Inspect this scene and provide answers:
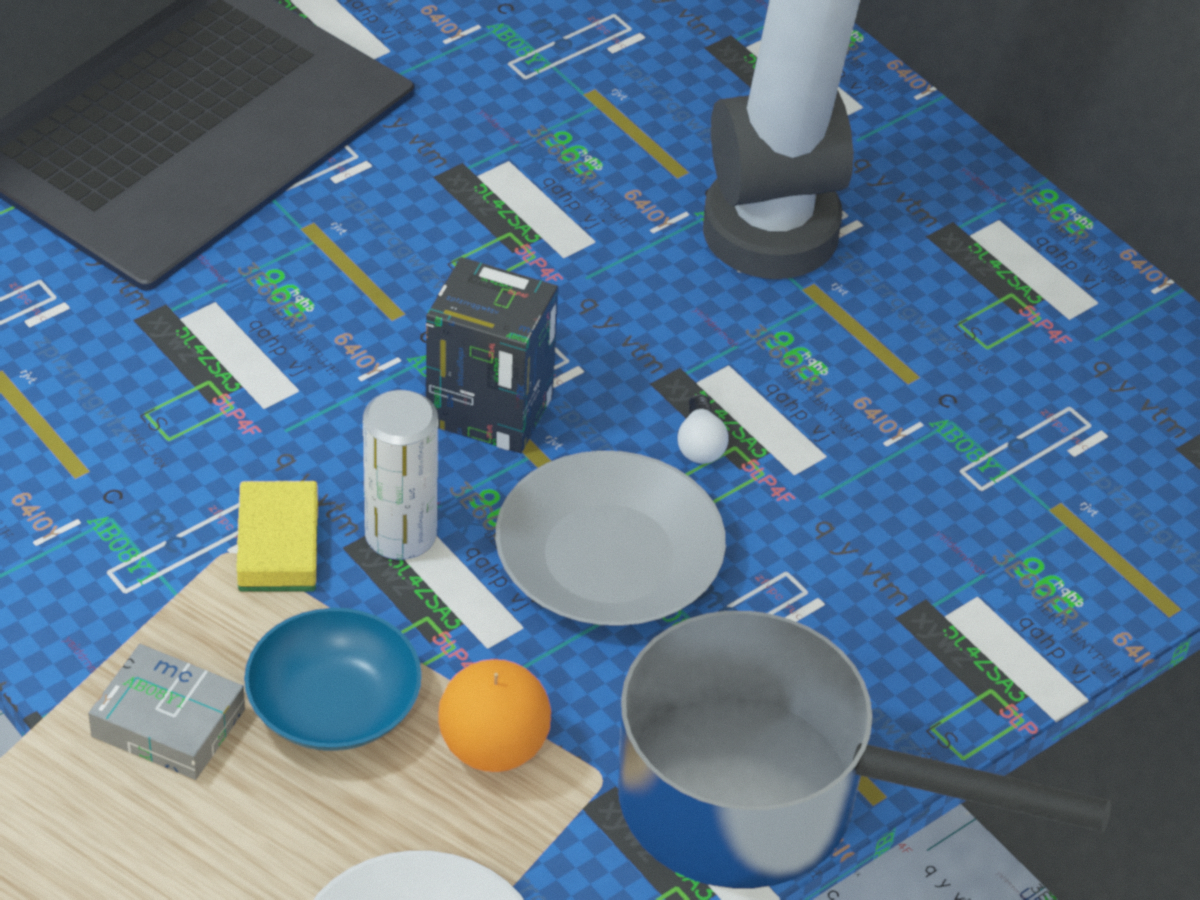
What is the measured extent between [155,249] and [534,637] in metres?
0.490

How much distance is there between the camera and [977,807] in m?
3.152

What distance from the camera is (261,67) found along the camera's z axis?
8.603 feet

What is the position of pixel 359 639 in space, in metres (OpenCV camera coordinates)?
(-0.173, 0.136, 2.202)

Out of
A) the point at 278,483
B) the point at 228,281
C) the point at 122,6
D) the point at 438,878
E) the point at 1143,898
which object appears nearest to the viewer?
the point at 438,878

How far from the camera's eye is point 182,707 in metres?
2.137

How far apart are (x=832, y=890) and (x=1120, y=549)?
0.880 metres

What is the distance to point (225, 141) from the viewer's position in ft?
8.394

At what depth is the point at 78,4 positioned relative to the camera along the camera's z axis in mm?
2595

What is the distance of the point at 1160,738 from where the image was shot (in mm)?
2823

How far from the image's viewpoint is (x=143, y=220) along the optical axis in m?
2.490

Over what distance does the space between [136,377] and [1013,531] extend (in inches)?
27.04

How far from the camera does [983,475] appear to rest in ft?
7.740

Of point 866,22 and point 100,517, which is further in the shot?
point 866,22

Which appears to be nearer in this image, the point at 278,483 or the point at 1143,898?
the point at 278,483

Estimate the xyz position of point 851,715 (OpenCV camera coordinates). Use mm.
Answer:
(174, 184, 2124)

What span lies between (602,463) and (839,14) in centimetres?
38.0
